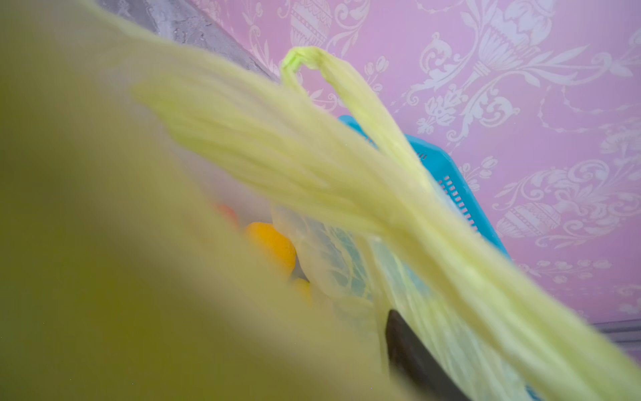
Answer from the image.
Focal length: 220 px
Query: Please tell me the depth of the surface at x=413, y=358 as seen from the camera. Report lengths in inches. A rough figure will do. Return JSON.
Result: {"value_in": 3}
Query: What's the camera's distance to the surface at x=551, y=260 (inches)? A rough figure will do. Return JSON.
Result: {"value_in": 19}
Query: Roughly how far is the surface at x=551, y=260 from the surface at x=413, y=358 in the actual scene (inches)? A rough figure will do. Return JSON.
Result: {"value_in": 24}
